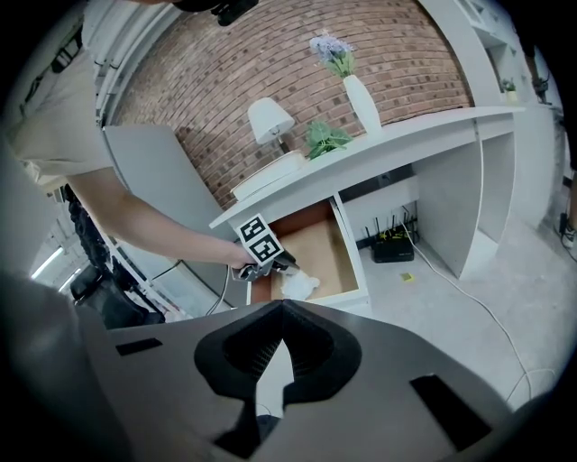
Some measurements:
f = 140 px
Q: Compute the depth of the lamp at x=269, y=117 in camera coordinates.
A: 50.6 cm.
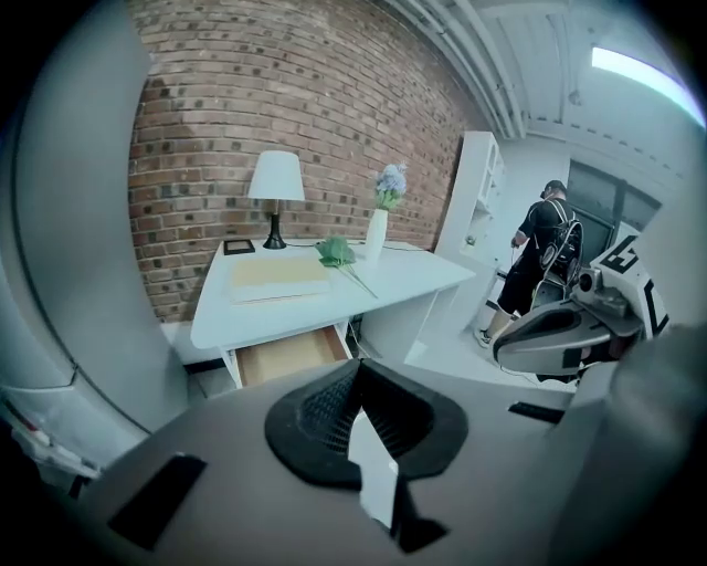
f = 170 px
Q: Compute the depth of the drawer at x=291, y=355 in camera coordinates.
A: 47.8 cm.
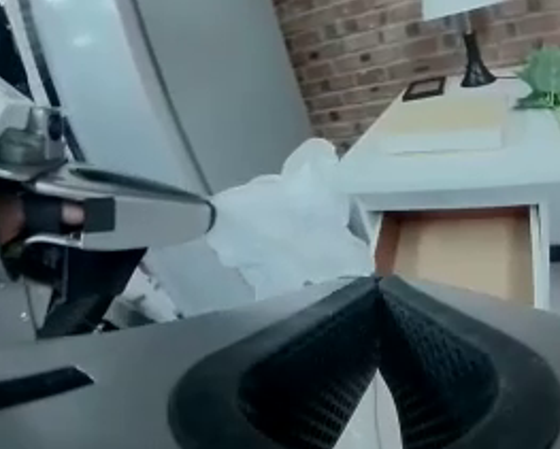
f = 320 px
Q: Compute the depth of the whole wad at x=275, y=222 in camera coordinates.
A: 22.3 cm.
